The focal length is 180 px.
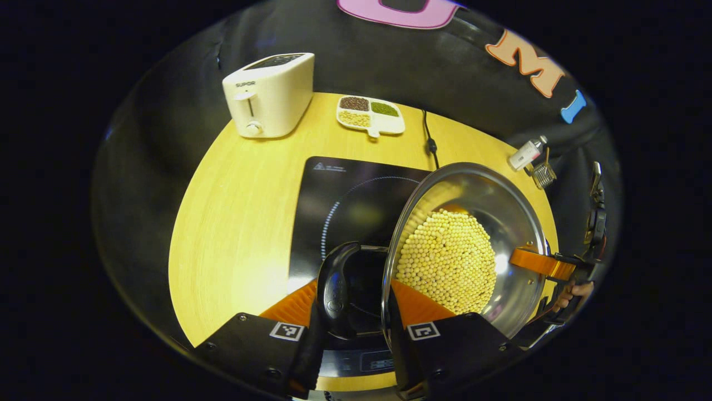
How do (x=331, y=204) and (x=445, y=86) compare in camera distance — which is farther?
(x=445, y=86)

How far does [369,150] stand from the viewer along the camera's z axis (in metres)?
0.326

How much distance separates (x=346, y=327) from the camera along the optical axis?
0.088 meters

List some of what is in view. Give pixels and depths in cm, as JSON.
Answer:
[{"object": "pot", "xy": [464, 245], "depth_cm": 18.5}, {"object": "induction cooktop", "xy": [334, 195], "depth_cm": 21.2}, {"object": "cream toaster", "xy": [270, 94], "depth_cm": 19.6}, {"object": "wooden table", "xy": [233, 211], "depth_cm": 21.7}]

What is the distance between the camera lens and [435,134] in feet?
1.327

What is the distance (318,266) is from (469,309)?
194 mm

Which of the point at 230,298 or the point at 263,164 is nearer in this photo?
the point at 230,298

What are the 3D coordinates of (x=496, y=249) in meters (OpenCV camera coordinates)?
(0.203, 0.075, 0.191)

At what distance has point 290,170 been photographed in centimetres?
26.8

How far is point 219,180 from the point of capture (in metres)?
0.230

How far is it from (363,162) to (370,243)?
126 millimetres

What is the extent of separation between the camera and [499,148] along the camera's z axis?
480 mm

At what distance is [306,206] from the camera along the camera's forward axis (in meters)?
0.200

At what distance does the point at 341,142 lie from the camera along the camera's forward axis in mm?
320

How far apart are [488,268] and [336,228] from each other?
0.214 m

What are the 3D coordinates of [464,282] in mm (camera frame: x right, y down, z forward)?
(129, 106, 164)

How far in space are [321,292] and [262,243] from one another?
0.150m
